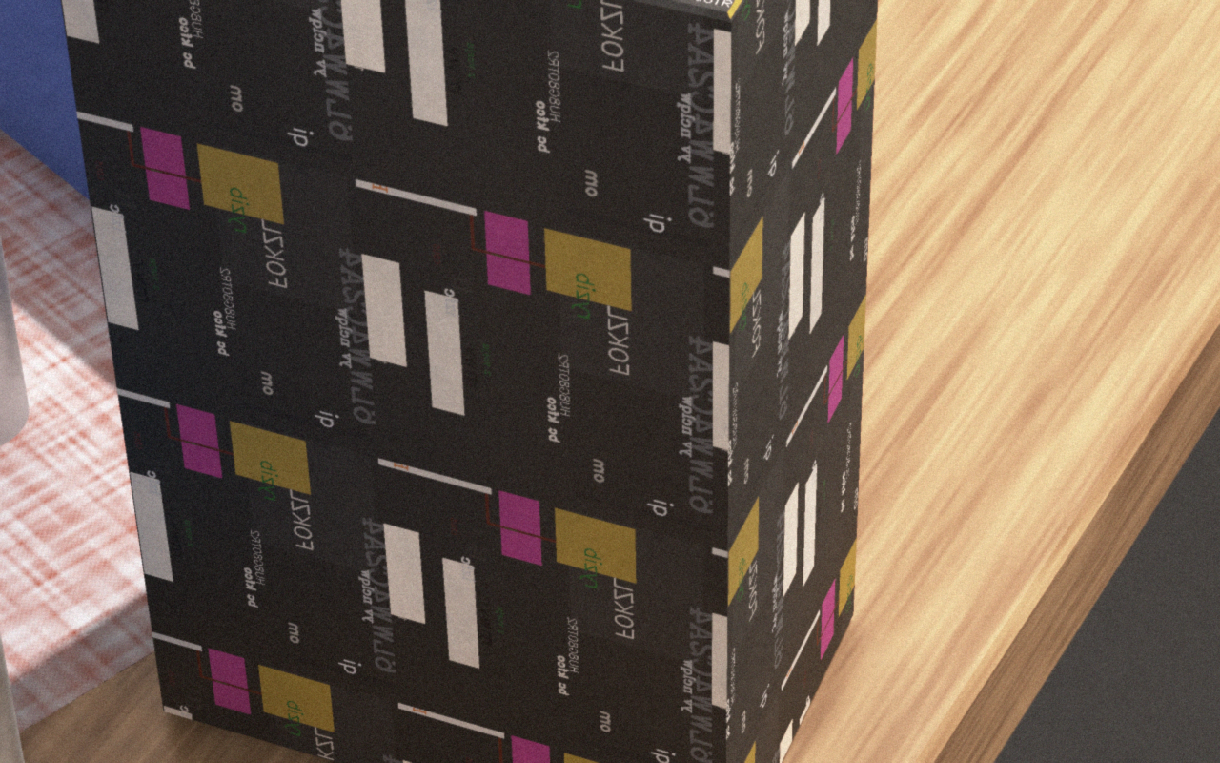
Comparing how far the surface at column 704, row 119 and the surface at column 375, row 734 are from the camera, the farther is the surface at column 375, row 734.
Measured from the camera, the farther of the surface at column 834, row 619 and the surface at column 825, row 16 is the surface at column 834, row 619.
The offset in depth of the surface at column 1197, row 448 relative to the surface at column 245, row 645 is 138.5 cm.
The distance from the camera to the surface at column 189, row 449 comes out to 54.8 cm.
